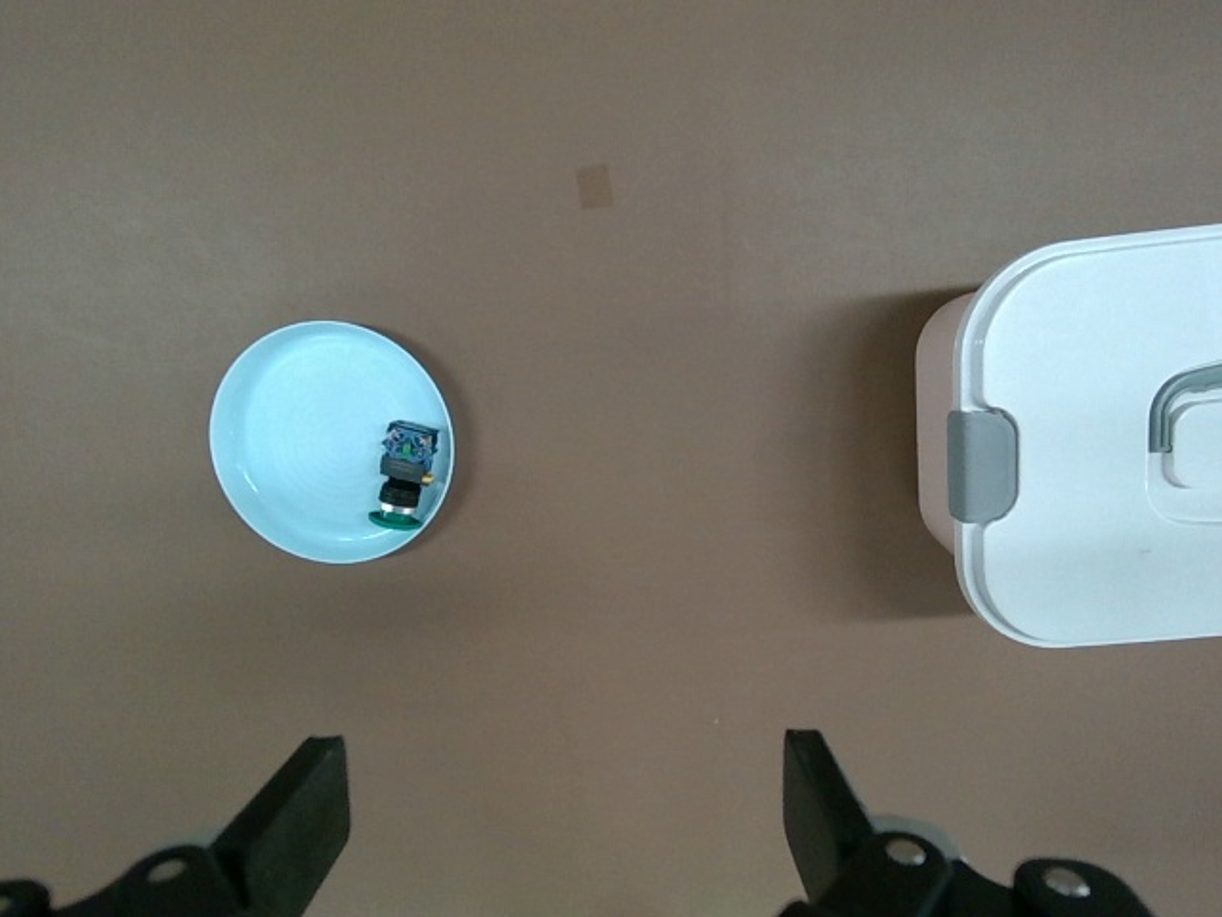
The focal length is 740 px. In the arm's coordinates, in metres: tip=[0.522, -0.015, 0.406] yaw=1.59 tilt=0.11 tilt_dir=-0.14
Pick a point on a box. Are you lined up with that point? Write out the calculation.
Box: pixel (1108, 480)
Where the gripper would land: (612, 442)
Offset right in the image ≈ 0.287 m
Offset up in the image ≈ -0.004 m
Image right, in the arm's axes = (cos(yaw), sin(yaw)) = (cos(1.59), sin(1.59)) = (-0.019, 1.000)
Image up, in the arm's axes = (-sin(yaw), cos(yaw)) = (-1.000, -0.019)
Move = offset right × image right + offset up × image up = 0.287 × (-0.019, 1.000) + (-0.004) × (-1.000, -0.019) = (-0.001, 0.287) m
Goal = tip + move = (0.522, -0.015) + (-0.001, 0.287) = (0.521, 0.272) m
Distance to move = √((-0.001)² + 0.287²) = 0.287 m
Lined up (within 0.02 m)? 0.287 ≥ 0.02, so no
